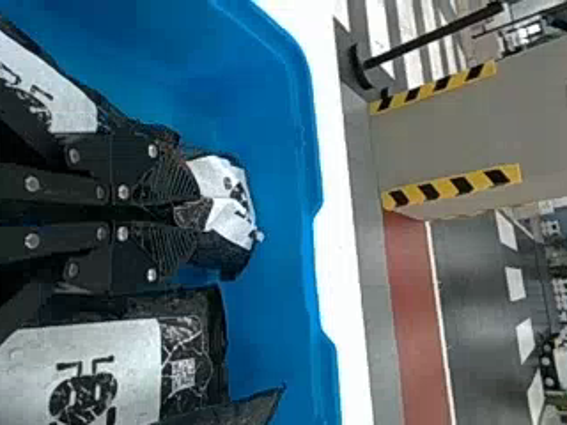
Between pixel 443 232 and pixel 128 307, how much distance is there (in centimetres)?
369.0

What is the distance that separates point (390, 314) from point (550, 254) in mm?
11186

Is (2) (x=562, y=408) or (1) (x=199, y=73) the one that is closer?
(1) (x=199, y=73)

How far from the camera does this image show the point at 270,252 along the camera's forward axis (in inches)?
9.95

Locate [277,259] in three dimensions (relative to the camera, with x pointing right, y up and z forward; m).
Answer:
(-0.003, -0.030, 0.250)

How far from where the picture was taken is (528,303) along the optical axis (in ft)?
24.148

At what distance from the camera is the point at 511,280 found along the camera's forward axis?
6.045 m

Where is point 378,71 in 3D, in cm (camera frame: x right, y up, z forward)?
(71.7, 106.3, 283.3)

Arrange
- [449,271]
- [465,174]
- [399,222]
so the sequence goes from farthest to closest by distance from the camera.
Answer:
[449,271]
[399,222]
[465,174]

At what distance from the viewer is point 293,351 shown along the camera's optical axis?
23.2cm

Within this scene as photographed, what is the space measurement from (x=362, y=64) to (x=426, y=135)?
68.2 centimetres

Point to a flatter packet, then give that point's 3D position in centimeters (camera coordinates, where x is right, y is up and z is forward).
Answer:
[78,372], at (-8.0, -6.3, 15.9)

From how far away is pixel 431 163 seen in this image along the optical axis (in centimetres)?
218.8

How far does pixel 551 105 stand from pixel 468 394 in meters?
2.535

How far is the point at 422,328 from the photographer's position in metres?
2.656

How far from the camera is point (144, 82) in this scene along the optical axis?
256 millimetres

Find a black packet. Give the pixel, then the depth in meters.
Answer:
[225,195], 0.237 meters

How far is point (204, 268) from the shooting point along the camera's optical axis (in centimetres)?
26.0
